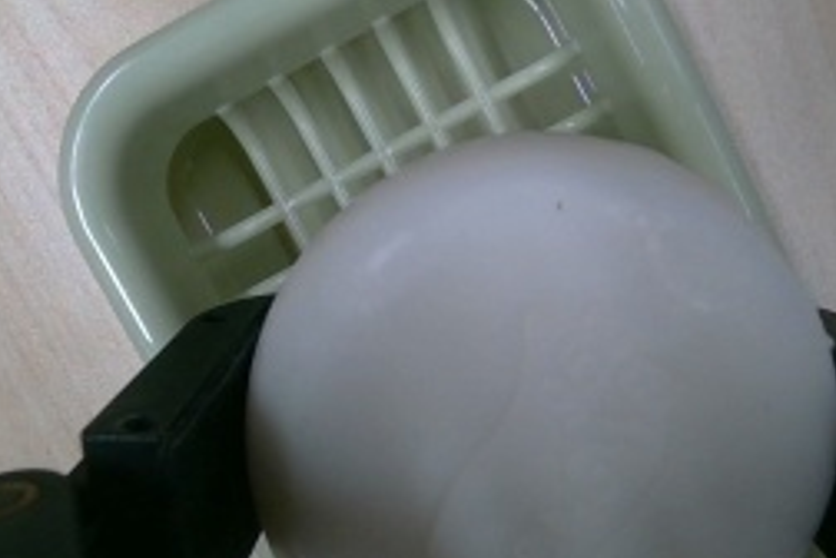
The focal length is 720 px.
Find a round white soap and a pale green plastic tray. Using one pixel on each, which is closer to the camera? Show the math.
Round white soap: pixel (542, 436), depth ≈ 6.9 cm
Pale green plastic tray: pixel (459, 24), depth ≈ 11.0 cm
Compare the depths: 6.9 < 11.0
Closer: round white soap
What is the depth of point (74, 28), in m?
0.125
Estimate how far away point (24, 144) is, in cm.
12.8
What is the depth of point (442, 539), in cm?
7.1
